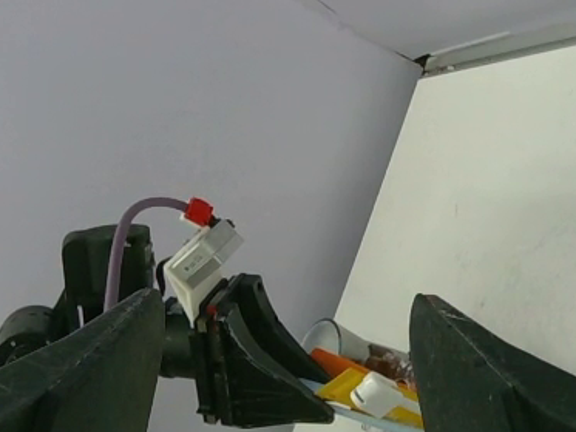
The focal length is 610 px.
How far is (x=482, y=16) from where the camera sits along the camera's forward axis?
0.732m

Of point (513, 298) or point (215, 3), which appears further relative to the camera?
point (215, 3)

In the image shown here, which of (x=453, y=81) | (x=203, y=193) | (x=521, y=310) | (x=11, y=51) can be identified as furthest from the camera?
(x=203, y=193)

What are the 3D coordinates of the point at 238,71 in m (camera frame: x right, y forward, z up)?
(-0.069, 0.866, 0.204)

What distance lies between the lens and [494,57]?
2.524 feet

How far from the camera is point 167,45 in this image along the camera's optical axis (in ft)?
2.721

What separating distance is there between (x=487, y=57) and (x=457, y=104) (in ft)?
0.237

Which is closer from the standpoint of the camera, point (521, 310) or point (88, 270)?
point (88, 270)

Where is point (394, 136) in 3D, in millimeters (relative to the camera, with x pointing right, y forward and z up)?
(169, 964, 125)

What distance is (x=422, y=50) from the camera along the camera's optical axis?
912 millimetres

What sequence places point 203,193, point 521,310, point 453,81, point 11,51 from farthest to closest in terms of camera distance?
point 203,193 → point 453,81 → point 11,51 → point 521,310

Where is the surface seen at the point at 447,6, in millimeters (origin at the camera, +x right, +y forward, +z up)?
(194, 742, 255)

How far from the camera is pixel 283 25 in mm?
884

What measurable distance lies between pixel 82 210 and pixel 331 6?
44.4 centimetres

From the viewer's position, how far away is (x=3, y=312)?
783 mm

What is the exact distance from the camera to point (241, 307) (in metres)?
0.485

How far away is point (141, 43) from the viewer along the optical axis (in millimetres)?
817

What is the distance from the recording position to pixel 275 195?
90.2cm

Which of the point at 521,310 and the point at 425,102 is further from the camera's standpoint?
the point at 425,102

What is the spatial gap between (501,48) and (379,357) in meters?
0.429

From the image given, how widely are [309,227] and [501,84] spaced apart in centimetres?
35.0

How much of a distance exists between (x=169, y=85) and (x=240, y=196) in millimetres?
183

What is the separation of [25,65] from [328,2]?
0.411m
